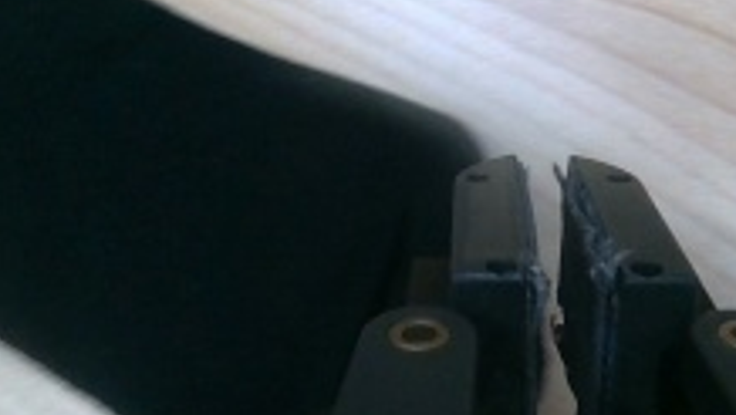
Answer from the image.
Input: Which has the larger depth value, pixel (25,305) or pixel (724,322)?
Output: Pixel (25,305)
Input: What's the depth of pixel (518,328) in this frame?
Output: 77 millimeters
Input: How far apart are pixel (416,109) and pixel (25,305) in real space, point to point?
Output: 95 millimeters
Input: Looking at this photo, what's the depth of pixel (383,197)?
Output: 161 millimeters
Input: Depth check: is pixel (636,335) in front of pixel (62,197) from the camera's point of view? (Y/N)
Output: Y
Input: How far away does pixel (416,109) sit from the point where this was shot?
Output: 165 millimeters
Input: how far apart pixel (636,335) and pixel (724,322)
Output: 9 millimeters
